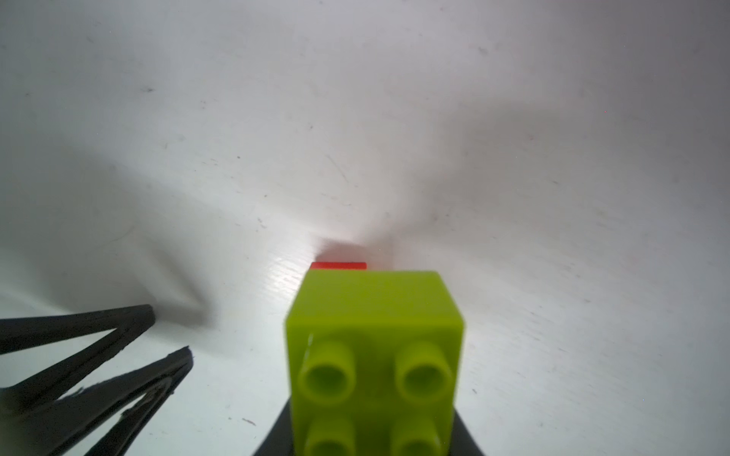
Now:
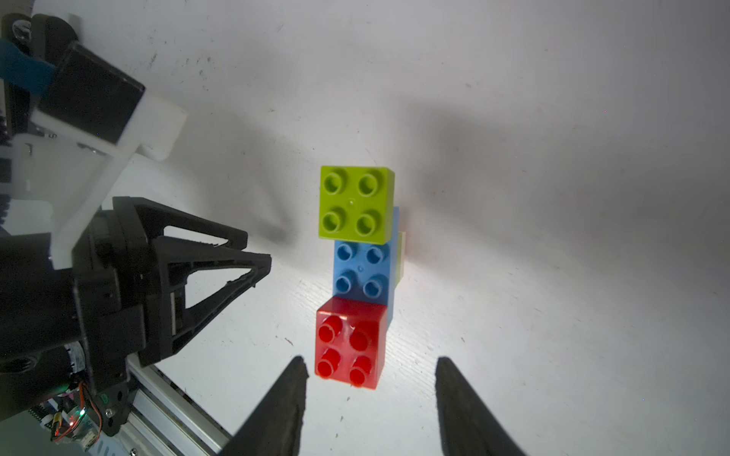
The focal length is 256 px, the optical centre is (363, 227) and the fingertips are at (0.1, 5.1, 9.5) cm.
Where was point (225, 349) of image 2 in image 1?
[158, 441]
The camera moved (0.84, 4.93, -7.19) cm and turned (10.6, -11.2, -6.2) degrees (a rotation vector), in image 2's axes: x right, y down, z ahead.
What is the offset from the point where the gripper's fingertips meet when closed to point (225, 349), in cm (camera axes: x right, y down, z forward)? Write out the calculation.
In image 1: (158, 441)
Lens distortion: small
With the camera's turn undone = (158, 441) rotated by (-10.6, 11.2, 6.2) degrees = (180, 472)
Parallax in y = 472 - 349 = 123 px
Pixels from centre = 472 - 227 = 245 px
Depth = (focal length * move down - pixels from centre * move ahead) / parallax = (256 * 4.93 - 245 * (-7.19)) / 123 = (1262.08 - (-1761.55)) / 123 = 3023.63 / 123 = 24.6 cm
Right of the camera: about -13.3 cm
Down from the camera: about 11.0 cm
Offset = (right, down, depth) - fingertips = (-13.3, 11.0, 24.6) - (0.1, 5.1, 9.5) = (-13.4, 5.9, 15.1) cm
Is that point where the fingertips would close? no
